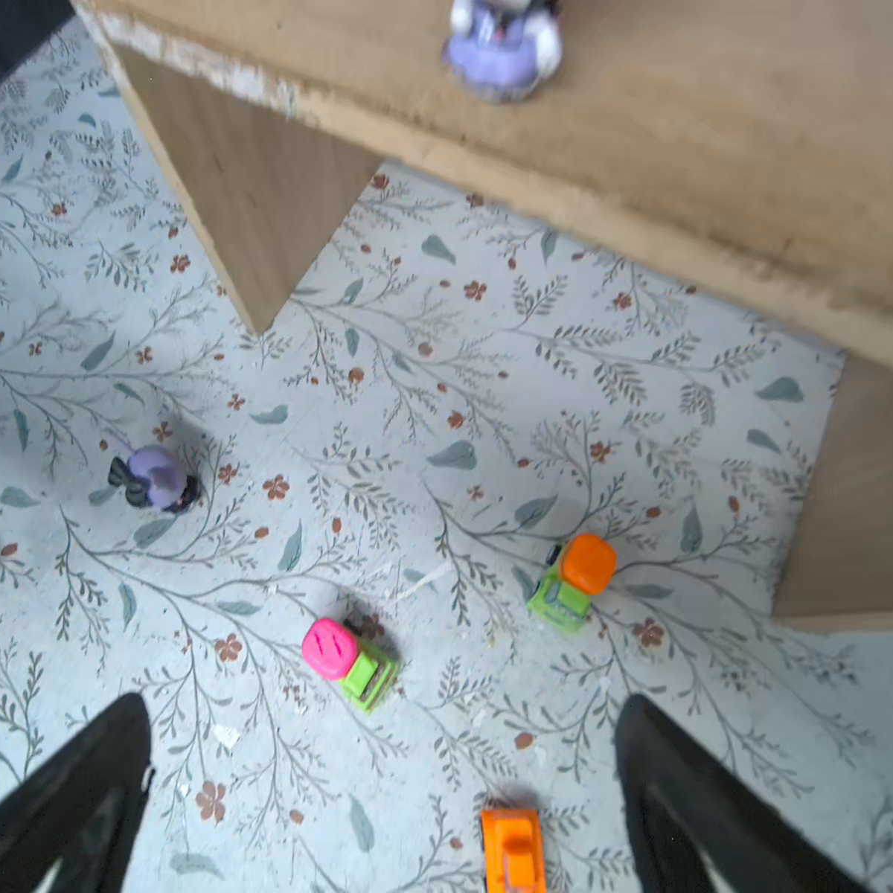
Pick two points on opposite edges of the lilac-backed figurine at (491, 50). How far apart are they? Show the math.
Physical span ≈ 3.2 cm
Endpoints: (443, 50), (562, 50)
Apparent span = 562 − 443 = 119 px
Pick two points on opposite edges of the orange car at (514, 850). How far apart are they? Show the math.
Physical span ≈ 2.7 cm
Endpoints: (486, 853), (542, 849)
Apparent span = √((542 − 486)² + (853 − 849)²) = 56 px
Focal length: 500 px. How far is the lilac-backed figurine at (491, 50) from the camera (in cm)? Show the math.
Depth = focal length × physical span / apparent span = 500 × 3.2 / 119 = 13.4 cm
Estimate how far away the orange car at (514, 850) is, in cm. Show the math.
Depth = focal length × physical span / apparent span = 500 × 2.7 / 56 = 24.1 cm
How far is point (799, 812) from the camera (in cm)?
26.1
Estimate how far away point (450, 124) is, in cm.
14.5
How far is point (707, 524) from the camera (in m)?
0.313
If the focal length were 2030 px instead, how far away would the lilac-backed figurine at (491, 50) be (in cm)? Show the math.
Depth = focal length × physical span / apparent span = 2030 × 3.2 / 119 = 54.6 cm
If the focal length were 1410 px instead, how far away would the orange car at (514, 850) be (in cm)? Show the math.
Depth = focal length × physical span / apparent span = 1410 × 2.7 / 56 = 68.0 cm
